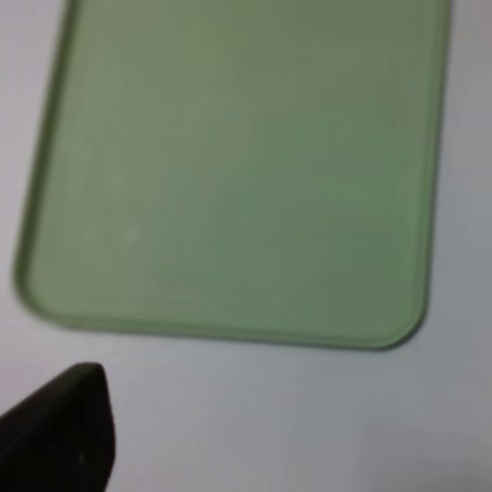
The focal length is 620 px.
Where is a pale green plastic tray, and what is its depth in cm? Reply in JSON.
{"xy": [238, 159], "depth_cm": 42.6}
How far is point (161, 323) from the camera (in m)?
0.405
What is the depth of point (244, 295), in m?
0.409
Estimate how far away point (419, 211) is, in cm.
42.0
